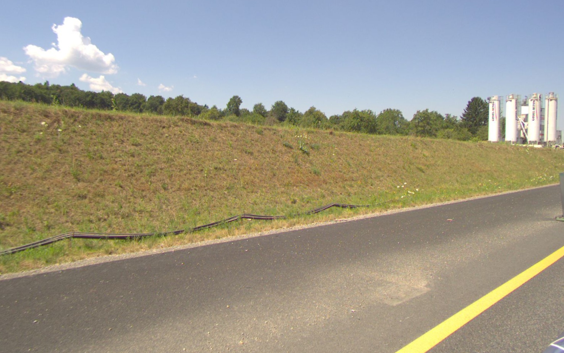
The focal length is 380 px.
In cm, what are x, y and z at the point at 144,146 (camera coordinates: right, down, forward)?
(-444, -93, 1196)

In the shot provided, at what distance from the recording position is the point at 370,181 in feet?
57.5

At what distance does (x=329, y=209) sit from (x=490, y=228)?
14.6ft

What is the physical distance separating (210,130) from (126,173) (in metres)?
4.84

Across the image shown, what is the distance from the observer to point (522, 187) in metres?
20.8

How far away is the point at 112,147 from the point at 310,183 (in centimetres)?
736

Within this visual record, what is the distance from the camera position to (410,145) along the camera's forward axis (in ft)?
82.6

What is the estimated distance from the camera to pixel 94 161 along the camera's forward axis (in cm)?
1035

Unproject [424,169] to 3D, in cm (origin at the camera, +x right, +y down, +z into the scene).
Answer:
(815, -40, 2237)

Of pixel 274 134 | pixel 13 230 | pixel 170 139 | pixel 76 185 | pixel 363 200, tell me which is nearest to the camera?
pixel 13 230

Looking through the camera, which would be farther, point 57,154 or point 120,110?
point 120,110

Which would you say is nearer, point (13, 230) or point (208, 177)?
point (13, 230)

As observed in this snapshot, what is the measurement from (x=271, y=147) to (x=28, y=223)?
9849 millimetres

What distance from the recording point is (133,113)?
13259 millimetres

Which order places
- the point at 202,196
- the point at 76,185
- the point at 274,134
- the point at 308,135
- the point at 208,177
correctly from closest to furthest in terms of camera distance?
1. the point at 76,185
2. the point at 202,196
3. the point at 208,177
4. the point at 274,134
5. the point at 308,135

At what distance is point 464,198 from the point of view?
49.6 feet

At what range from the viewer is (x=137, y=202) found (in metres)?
9.68

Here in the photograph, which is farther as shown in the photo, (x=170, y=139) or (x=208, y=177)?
(x=170, y=139)

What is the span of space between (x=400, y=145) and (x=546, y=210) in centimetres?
1311

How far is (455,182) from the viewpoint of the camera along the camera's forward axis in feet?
72.8

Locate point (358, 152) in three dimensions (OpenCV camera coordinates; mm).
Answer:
(3970, -1202, 20039)

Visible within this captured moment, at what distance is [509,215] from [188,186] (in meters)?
8.85

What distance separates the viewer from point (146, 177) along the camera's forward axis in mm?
10715
